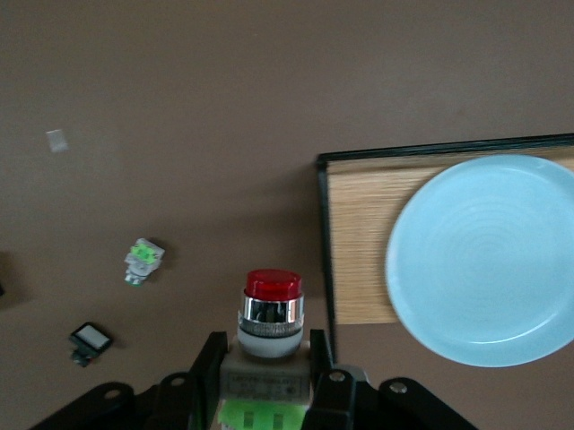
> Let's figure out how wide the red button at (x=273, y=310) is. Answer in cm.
2.8 centimetres.
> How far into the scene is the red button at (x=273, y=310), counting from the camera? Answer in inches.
5.7 inches.
